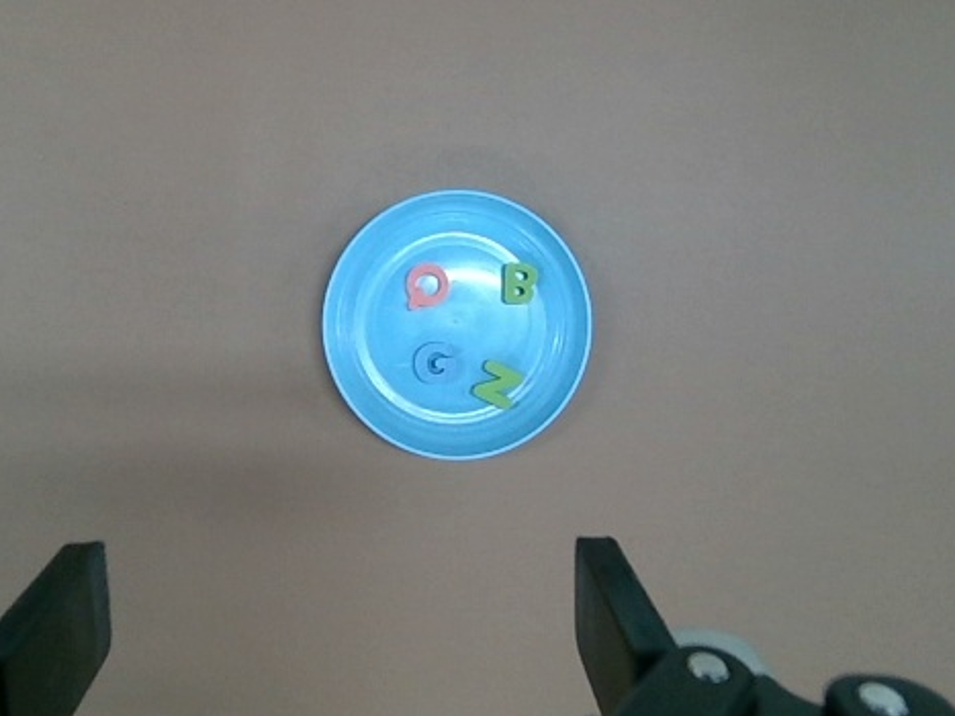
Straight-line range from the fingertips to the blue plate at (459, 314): 17.5in.
